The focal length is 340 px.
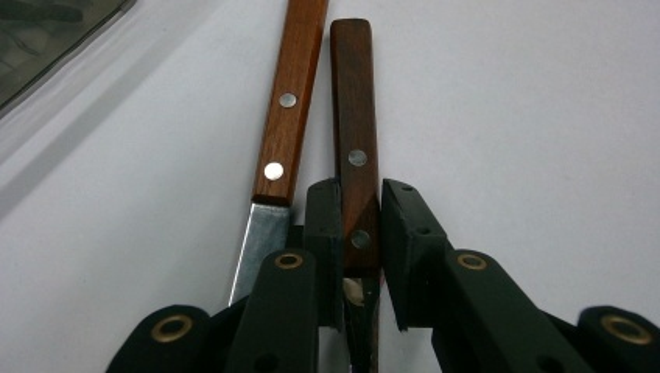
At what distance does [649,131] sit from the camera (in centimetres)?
12.7

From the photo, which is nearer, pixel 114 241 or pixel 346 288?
pixel 346 288

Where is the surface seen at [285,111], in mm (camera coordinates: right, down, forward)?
(-15, -26, 117)

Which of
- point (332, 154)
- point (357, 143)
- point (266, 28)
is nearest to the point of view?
point (357, 143)

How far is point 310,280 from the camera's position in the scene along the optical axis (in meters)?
0.063

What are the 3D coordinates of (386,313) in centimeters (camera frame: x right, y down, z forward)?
(1.5, 3.3, 8.9)

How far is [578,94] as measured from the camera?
0.436ft

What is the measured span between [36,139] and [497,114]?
0.172 metres

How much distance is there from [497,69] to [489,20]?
2.6 centimetres

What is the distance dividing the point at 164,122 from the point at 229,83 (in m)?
0.029

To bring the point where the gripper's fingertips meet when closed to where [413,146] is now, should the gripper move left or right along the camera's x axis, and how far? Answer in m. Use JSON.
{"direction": "right", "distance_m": 0.021}

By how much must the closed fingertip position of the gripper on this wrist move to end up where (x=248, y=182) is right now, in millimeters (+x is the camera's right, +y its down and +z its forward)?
(-38, -9, 5)

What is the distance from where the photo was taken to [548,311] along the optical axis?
4.12 inches

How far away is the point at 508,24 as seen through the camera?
0.474 feet

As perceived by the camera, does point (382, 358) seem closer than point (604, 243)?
Yes

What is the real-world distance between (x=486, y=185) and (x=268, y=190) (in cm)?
7.6

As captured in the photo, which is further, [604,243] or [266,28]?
[266,28]

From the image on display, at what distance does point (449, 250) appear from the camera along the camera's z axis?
0.239 ft

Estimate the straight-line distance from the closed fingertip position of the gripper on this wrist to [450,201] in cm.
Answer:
3.2

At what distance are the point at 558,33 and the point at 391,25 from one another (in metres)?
0.071

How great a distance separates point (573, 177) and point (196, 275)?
5.29 inches

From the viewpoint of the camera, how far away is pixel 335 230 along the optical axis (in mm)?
74

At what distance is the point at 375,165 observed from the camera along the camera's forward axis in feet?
0.322

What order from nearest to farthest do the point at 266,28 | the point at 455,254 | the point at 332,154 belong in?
the point at 455,254, the point at 332,154, the point at 266,28

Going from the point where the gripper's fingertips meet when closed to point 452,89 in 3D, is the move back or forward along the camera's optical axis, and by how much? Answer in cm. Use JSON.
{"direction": "forward", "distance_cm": 1.9}

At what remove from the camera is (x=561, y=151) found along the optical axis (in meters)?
0.124

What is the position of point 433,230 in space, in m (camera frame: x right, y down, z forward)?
(0.022, 0.010, 0.073)
